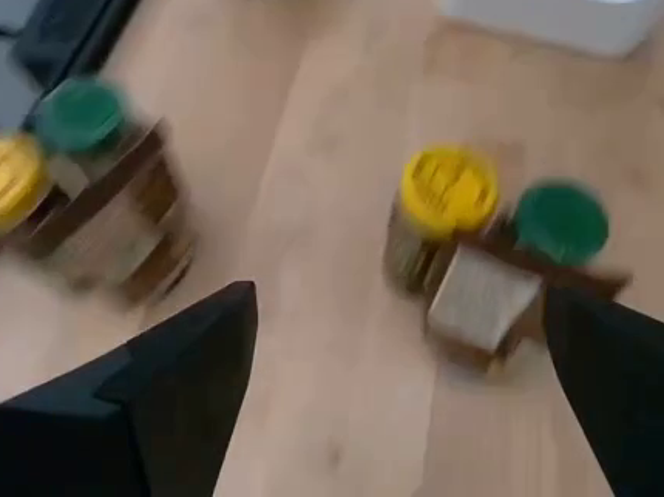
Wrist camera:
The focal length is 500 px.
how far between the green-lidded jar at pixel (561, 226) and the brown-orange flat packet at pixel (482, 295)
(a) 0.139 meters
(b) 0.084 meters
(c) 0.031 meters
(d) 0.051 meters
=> d
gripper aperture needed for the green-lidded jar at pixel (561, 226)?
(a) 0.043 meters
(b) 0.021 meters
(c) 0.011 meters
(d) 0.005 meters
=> a
